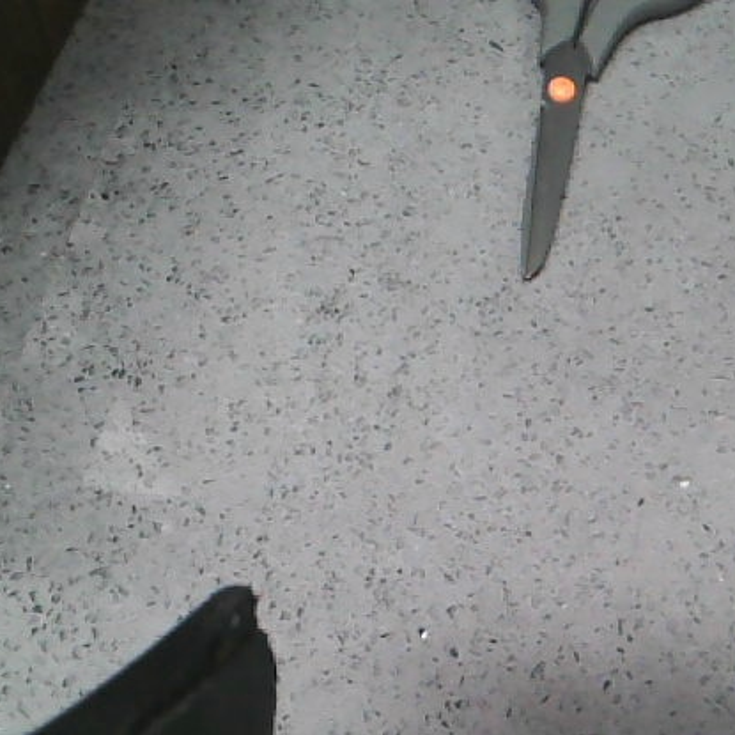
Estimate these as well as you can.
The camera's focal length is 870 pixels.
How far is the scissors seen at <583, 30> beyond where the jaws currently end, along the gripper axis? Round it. 11 inches
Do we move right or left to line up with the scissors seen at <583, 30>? right
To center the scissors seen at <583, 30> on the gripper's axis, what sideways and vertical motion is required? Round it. right 1 inch; up 3 inches
